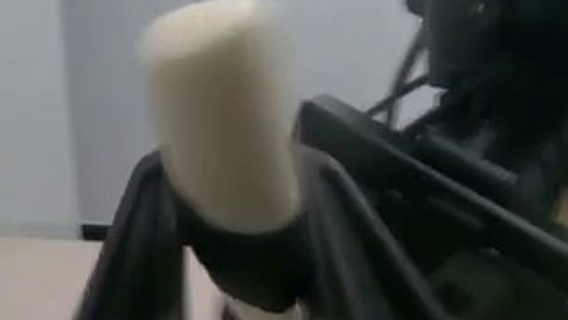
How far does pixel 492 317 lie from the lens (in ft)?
0.701

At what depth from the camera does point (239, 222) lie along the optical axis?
0.088 metres

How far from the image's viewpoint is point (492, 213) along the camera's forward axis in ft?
0.701

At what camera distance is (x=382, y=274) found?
0.280 ft

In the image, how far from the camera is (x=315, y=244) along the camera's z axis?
3.59 inches

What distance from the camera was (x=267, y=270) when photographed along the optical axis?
9.1cm

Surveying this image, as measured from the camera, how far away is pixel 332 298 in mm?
82
